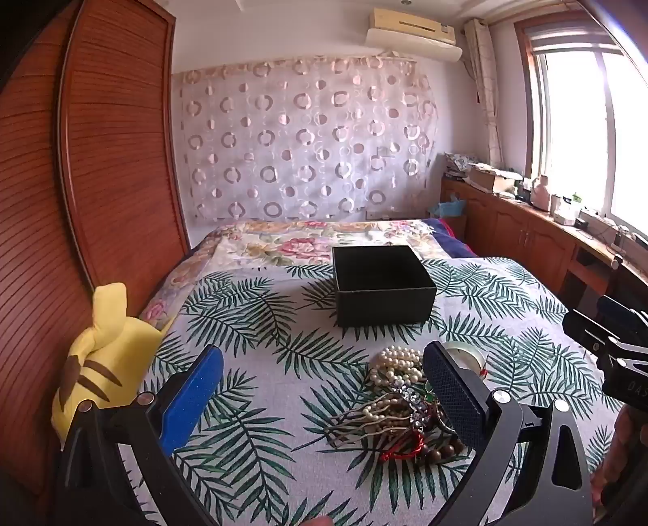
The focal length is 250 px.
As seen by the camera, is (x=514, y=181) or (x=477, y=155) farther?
(x=477, y=155)

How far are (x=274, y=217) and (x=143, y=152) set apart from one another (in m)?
1.43

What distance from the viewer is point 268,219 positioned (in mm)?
2164

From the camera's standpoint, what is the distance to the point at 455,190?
187.7cm

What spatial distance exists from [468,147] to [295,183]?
5.655 feet

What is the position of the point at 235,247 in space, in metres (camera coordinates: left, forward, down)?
(0.440, 1.195, -0.141)

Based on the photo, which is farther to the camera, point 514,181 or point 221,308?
point 514,181

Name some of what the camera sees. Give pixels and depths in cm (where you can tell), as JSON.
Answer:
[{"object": "wooden wardrobe", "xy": [101, 162]}, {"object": "open black box", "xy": [383, 285]}, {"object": "floral quilt", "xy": [300, 241], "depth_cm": 131.8}, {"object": "yellow plush toy", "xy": [105, 356]}]

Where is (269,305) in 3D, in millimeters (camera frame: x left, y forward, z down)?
(79, 361, 45)

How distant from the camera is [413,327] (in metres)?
0.31

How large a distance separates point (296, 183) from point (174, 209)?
1.16m

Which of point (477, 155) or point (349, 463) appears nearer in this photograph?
point (349, 463)

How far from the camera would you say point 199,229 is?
2.12 meters

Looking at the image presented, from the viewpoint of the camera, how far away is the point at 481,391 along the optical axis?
0.07 m

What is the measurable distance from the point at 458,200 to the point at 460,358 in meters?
2.02

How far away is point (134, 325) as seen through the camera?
0.47 m

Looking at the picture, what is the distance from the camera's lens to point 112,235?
2.086 ft

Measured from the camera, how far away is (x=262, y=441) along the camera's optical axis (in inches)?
7.26
